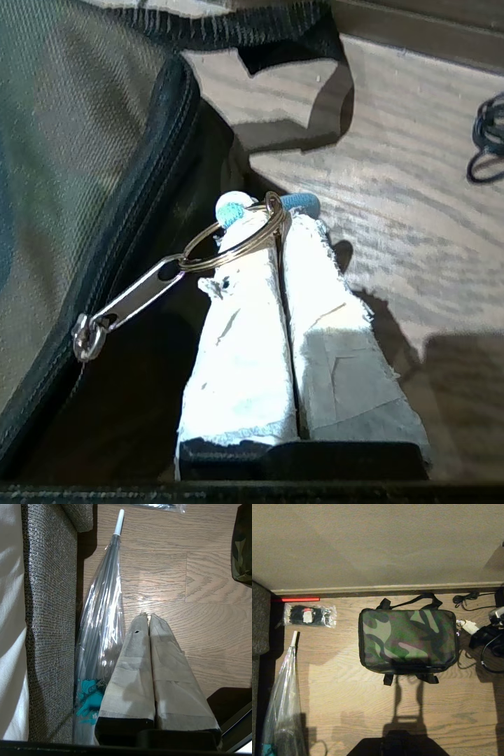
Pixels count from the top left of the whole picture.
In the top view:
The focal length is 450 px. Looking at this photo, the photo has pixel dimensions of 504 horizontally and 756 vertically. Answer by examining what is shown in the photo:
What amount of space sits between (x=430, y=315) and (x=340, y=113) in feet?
0.444

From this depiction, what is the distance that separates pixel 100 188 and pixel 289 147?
18.8cm

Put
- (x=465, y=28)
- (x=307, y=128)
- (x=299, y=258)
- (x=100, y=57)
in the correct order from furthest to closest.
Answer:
(x=307, y=128), (x=465, y=28), (x=100, y=57), (x=299, y=258)

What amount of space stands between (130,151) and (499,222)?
0.720 ft

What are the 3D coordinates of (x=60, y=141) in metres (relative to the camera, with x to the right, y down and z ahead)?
(-0.054, -0.031, 0.125)

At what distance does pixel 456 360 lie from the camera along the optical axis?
25.1cm

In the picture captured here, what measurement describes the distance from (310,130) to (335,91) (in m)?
0.029

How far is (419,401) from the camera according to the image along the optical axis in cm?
25.2

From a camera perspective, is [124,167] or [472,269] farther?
[472,269]

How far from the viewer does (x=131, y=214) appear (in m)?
0.122

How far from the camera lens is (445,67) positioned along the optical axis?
0.905 feet

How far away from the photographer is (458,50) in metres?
0.264

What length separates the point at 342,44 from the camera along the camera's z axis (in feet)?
0.951

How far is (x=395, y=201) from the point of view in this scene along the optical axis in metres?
0.273

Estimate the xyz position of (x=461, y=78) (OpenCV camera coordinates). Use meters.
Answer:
(0.125, -0.104, 0.273)

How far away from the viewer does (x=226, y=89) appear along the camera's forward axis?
30.5 cm

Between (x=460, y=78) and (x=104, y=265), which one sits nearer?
(x=104, y=265)

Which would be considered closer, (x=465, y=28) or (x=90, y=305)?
(x=90, y=305)

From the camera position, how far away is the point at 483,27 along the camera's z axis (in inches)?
9.60

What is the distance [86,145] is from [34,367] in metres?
0.063

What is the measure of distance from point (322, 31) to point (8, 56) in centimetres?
19.7

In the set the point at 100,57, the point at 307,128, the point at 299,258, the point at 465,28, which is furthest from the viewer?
the point at 307,128

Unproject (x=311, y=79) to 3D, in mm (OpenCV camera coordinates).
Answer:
(38, -111, 293)
